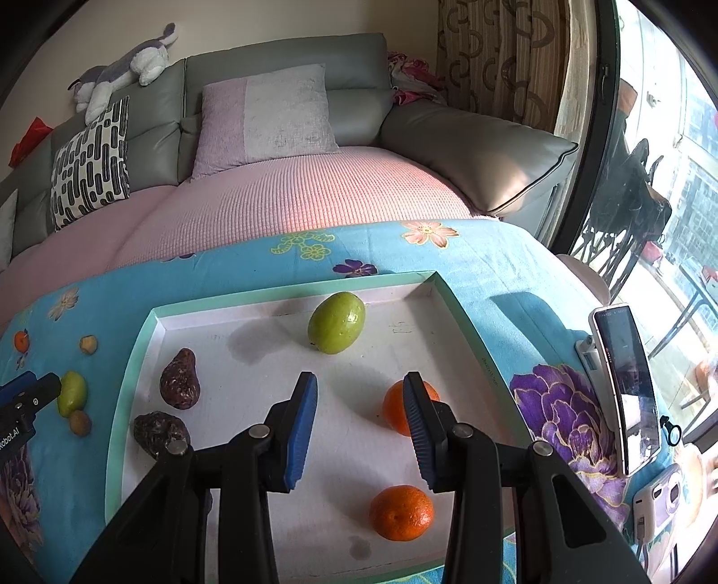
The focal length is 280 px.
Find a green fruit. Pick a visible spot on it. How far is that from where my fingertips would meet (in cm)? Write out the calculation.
Where the fingertips would meet: at (360, 384), depth ~ 12.9 cm
Green fruit: at (337, 321), depth ~ 20.6 cm
Ahead = object depth - fingertip depth = 20.6 - 12.9 = 7.7 cm
Right of the fingertips ~ -1.6 cm
Down from the fingertips ~ -2.7 cm
Straight-line distance = sqrt(ahead**2 + right**2 + down**2) = sqrt(7.7**2 + (-1.6)**2 + (-2.7)**2) = 8.3 cm
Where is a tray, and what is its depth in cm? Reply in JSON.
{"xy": [134, 354], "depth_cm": 18.2}
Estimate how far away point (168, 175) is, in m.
0.702
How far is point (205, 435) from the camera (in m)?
0.167
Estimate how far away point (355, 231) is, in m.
0.361
